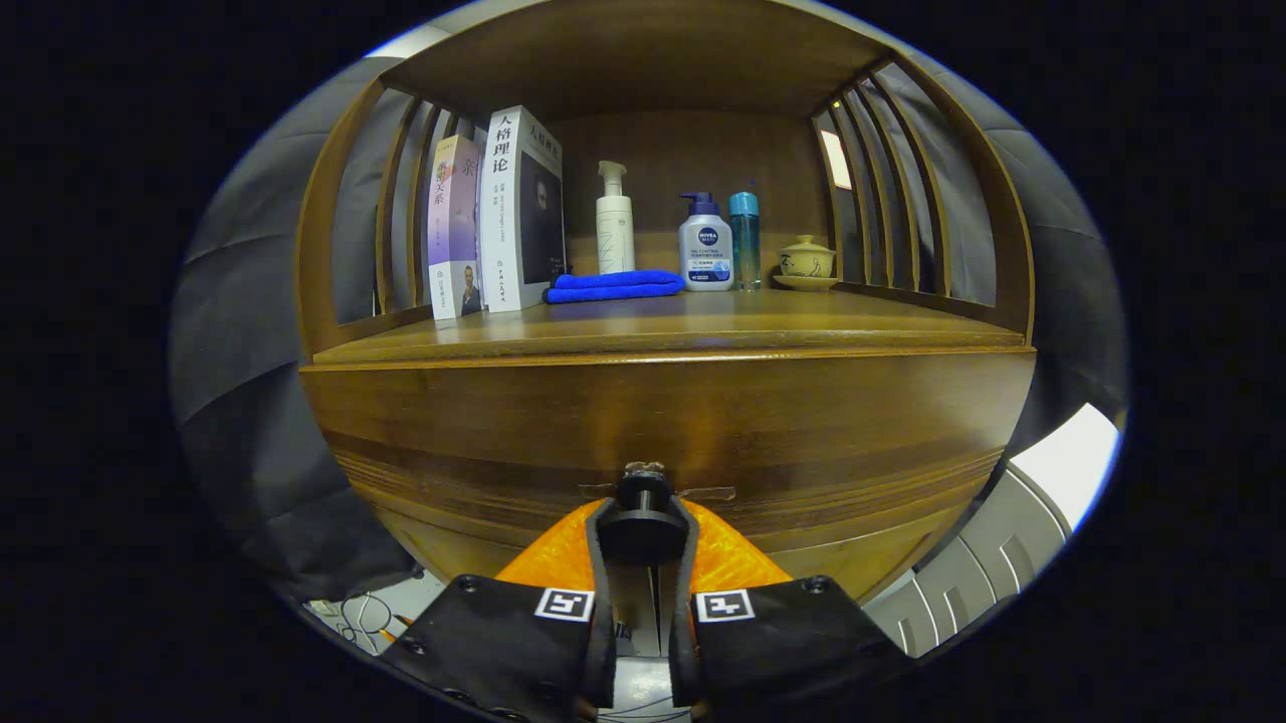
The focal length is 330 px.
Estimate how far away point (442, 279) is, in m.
0.261
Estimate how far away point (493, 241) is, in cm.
25.6
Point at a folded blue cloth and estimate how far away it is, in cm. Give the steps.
Location: (615, 285)
Opposite edges: (549, 290), (683, 281)
Size in the image = sqrt((683 - 549)**2 + (290 - 281)**2) = 134 px
Physical size ~ 13.1 cm
Distance = focal length * physical size / size in the image = 330 * 13.1 / 134 = 32.3 cm
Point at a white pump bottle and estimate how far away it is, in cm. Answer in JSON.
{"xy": [615, 221], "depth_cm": 33.7}
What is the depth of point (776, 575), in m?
0.076
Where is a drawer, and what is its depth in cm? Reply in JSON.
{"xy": [804, 451], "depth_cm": 13.5}
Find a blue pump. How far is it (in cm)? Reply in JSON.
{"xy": [704, 246], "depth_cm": 33.7}
